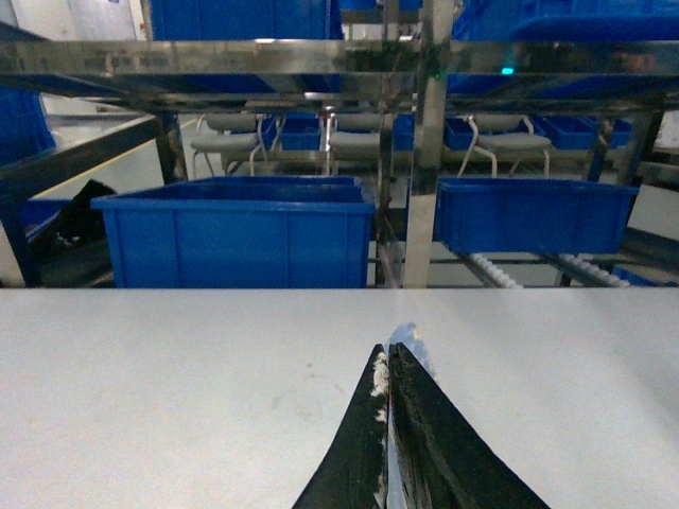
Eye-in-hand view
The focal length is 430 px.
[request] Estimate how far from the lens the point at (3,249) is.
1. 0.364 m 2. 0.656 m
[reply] 2.
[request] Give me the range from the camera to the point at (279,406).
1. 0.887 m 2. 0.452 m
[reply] 2.
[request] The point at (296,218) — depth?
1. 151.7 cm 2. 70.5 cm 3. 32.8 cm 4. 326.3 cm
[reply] 2.
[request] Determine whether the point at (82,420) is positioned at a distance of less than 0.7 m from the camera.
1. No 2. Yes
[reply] 2.
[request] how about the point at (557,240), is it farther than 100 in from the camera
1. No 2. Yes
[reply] 1.
